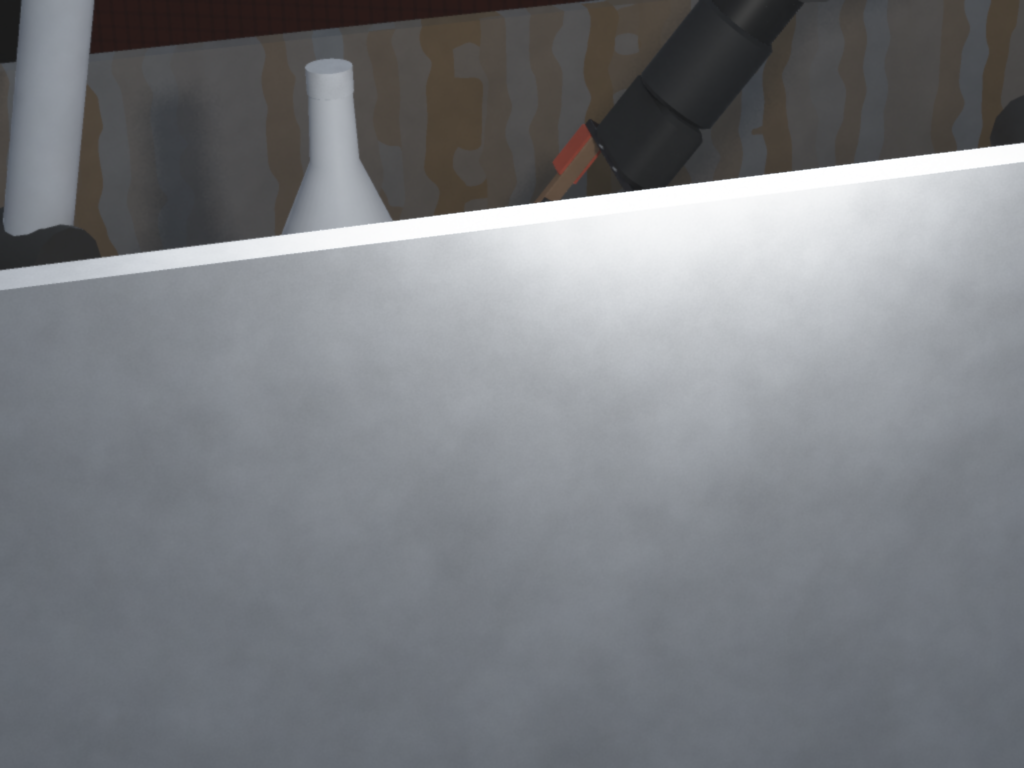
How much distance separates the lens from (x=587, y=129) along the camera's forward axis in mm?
1711

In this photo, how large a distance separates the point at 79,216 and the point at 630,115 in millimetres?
609

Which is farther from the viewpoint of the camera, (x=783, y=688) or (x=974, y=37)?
(x=974, y=37)

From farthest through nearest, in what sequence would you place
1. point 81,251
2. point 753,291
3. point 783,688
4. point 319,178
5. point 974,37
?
point 974,37 → point 81,251 → point 319,178 → point 783,688 → point 753,291

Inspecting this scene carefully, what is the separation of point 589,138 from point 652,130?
0.095m

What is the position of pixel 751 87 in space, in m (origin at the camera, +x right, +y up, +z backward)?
(0.212, 0.262, -2.177)

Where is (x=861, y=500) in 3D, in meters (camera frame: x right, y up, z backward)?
(0.159, -0.053, -1.119)

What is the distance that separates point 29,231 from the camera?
1.775 meters

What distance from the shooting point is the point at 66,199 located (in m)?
1.781

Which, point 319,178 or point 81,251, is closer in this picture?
point 319,178

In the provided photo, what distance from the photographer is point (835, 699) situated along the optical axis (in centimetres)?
116.3

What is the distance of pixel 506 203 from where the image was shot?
2163mm

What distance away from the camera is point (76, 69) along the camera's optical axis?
1.755 metres

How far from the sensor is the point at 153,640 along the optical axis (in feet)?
3.459

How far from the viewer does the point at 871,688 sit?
116.6cm

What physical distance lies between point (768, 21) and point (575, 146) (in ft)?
0.588

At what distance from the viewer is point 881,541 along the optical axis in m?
1.131

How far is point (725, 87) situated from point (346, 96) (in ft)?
0.826

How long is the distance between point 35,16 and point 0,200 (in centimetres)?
33.5

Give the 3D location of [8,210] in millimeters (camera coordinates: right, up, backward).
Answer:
(-364, 126, -1781)

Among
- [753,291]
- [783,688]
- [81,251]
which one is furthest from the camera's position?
[81,251]

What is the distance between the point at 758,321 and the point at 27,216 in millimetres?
847
